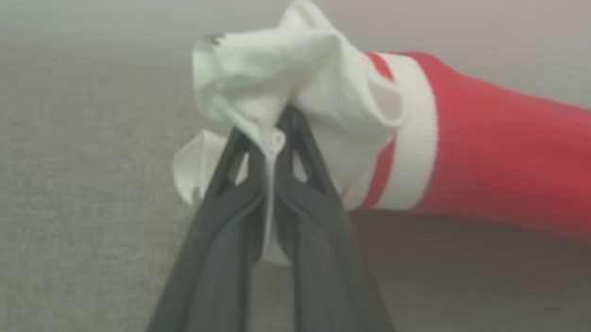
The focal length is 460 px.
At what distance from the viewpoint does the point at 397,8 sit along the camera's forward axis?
445mm

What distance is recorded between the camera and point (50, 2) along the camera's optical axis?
40.6 cm

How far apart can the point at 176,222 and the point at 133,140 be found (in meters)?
0.062

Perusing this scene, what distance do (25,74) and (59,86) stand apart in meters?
0.024

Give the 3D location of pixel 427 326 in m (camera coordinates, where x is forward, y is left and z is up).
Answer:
(0.212, -0.057, -0.069)

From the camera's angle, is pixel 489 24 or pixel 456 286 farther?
pixel 489 24

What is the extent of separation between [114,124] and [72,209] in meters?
0.063

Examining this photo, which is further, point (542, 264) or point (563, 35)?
point (563, 35)

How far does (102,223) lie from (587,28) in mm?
490

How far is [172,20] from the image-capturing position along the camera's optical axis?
45.6 centimetres

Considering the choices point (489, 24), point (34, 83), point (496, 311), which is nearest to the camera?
point (496, 311)

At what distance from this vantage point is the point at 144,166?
0.239m

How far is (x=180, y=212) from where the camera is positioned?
221 millimetres

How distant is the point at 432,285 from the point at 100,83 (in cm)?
22.3

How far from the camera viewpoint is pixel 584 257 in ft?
0.867

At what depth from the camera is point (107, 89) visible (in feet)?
0.921

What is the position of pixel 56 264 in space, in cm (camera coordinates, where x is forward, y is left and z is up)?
(19.1, 9.6, -3.9)

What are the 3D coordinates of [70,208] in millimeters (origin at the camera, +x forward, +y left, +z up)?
(210, 101, -19)

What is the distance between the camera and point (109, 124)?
0.843ft

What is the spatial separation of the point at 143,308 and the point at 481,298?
0.499 ft

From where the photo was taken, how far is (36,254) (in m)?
0.191

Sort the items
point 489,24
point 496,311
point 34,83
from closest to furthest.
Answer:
point 496,311, point 34,83, point 489,24
